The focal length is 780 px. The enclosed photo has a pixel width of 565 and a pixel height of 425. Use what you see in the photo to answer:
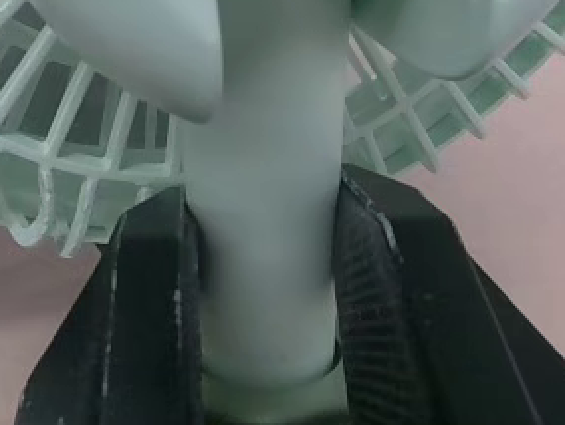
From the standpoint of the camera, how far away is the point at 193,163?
8.2 centimetres

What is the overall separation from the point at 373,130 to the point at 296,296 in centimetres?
3.3

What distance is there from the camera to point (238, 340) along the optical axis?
95 millimetres

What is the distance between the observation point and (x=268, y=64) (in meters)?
0.075

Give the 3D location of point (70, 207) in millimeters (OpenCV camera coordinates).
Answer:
(-27, -1, 98)

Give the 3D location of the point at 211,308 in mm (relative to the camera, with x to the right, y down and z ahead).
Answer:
(-9, 11, 93)

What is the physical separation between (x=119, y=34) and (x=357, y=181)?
36 millimetres

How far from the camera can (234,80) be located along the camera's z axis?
0.075 meters

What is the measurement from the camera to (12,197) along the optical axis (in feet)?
0.322

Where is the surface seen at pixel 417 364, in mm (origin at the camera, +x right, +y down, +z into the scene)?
(11, 12, 67)

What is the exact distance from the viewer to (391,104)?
11.2cm

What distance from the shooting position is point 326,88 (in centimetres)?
7.8

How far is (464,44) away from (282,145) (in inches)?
0.86

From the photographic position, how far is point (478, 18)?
0.064 metres

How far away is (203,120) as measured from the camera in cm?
6.6

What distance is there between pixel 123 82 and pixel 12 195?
0.142ft
